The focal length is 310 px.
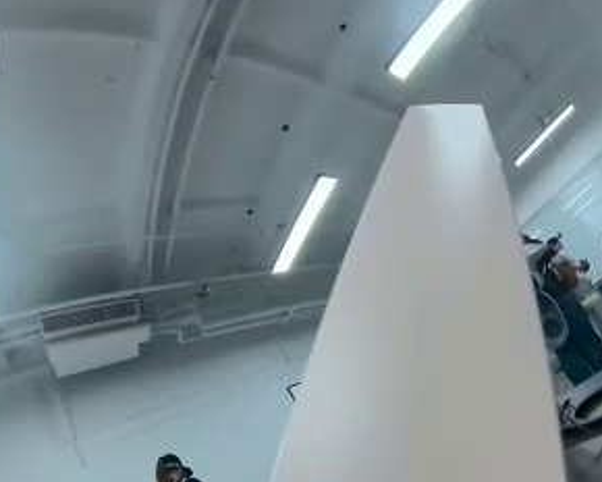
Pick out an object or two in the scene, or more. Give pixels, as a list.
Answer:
- folder (420,414)

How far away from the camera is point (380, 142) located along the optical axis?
4100 mm

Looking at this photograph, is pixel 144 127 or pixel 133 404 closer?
pixel 144 127

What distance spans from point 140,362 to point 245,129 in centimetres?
285.5

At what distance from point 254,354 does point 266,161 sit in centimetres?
245.1

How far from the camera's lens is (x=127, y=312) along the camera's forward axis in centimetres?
307.0

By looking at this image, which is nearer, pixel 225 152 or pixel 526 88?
pixel 225 152

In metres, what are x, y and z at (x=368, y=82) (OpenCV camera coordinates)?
(0.627, -1.728, 3.338)

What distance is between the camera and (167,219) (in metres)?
3.367

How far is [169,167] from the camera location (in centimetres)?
298.9

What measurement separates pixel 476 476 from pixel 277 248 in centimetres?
477.3

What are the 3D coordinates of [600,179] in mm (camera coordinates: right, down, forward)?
(4795, -1395, 3817)

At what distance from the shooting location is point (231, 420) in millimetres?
3451

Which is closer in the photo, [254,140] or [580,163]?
[254,140]

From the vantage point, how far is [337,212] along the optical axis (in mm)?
4861

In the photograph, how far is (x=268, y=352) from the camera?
14.155 ft

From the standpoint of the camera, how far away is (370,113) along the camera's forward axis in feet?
12.069

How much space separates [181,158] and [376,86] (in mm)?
2100
